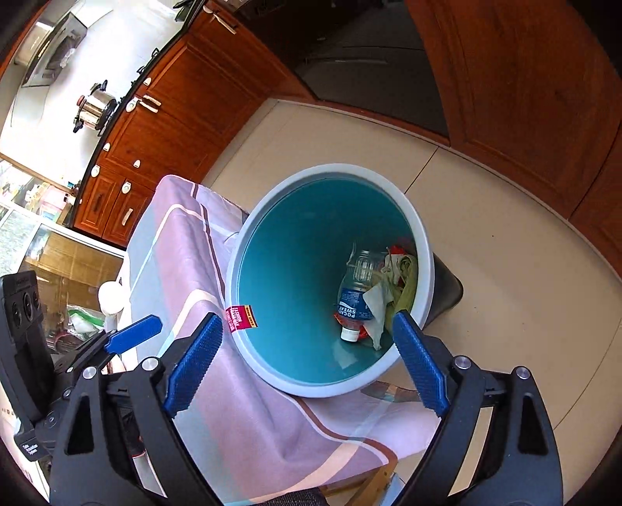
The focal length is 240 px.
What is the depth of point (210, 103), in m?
1.020
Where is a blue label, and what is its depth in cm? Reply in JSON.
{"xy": [353, 306], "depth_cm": 37.4}
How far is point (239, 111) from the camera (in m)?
1.139
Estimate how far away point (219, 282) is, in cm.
28.3
